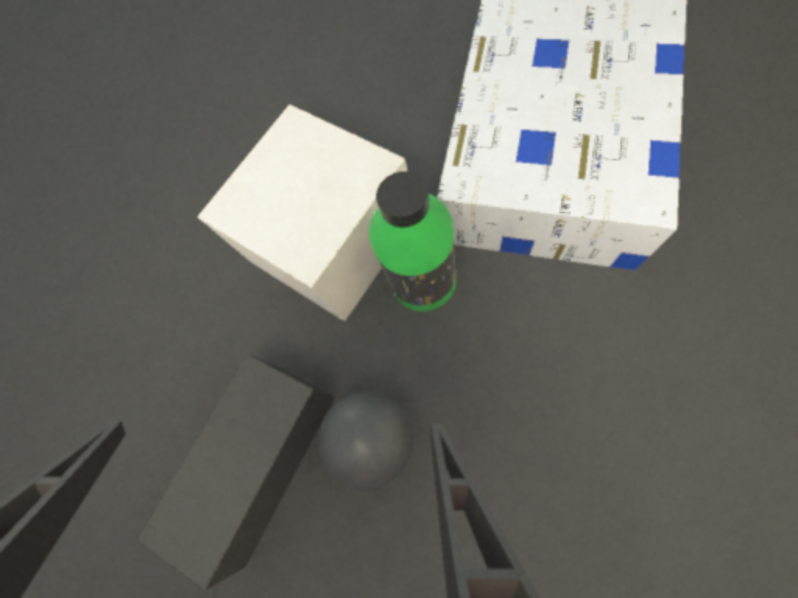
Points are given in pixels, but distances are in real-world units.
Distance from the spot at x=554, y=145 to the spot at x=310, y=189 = 181 mm
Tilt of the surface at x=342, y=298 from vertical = 0 degrees
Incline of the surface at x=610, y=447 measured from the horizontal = 0 degrees
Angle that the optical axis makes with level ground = 70 degrees
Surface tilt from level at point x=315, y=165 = 0 degrees
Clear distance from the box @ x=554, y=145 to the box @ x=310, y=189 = 28 mm
